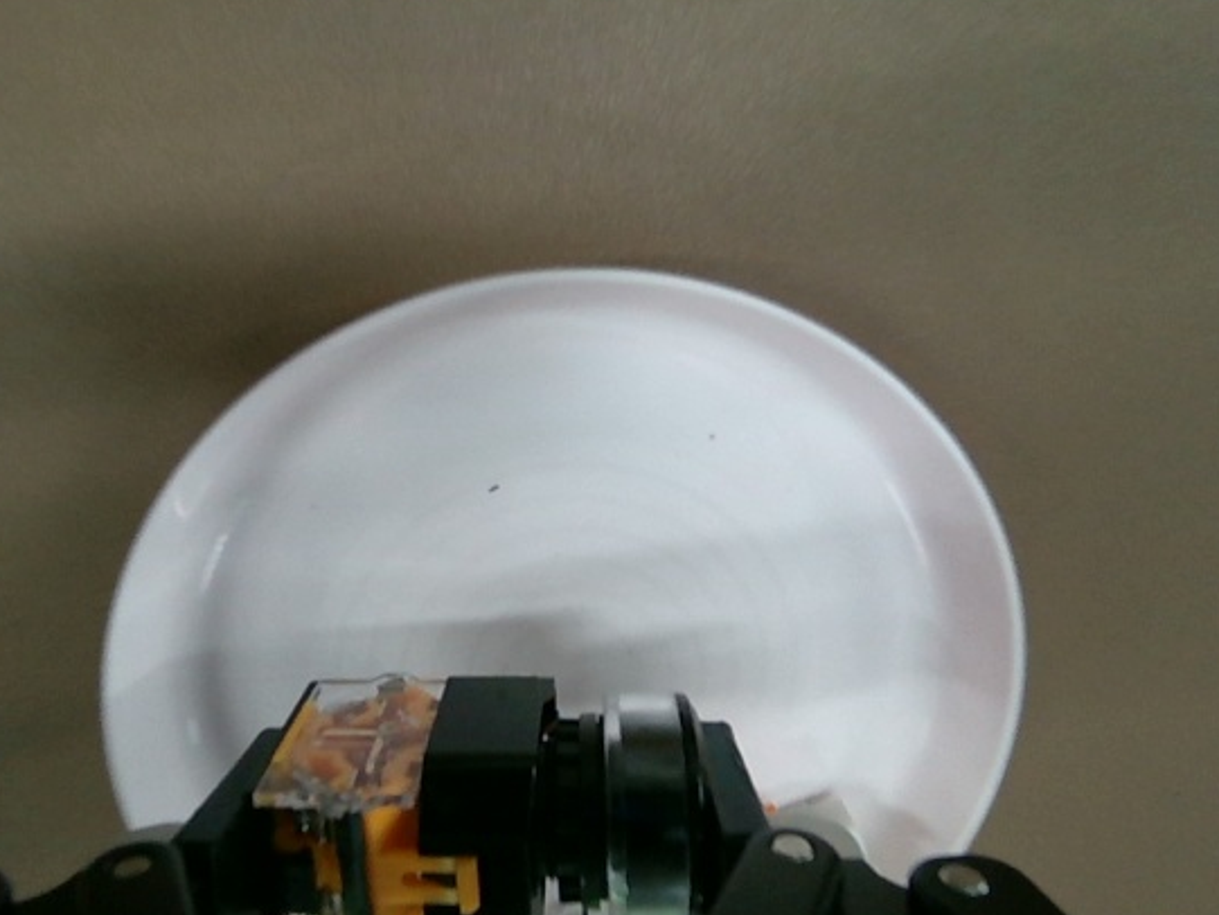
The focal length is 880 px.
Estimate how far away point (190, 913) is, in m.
0.10
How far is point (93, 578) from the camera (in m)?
0.18
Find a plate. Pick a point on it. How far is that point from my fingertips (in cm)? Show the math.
Where the fingertips would meet: pixel (492, 756), depth ≈ 16.4 cm
Plate: pixel (614, 481), depth ≈ 17.6 cm
Forward = object depth - fingertip depth = 17.6 - 16.4 = 1.2 cm
Right of the fingertips ≈ 2.4 cm
Down from the fingertips ≈ -5.1 cm
Straight-line distance = sqrt(forward^2 + right^2 + down^2) = sqrt(1.2^2 + 2.4^2 + (-5.1)^2) = 5.8 cm
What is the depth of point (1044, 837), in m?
0.22
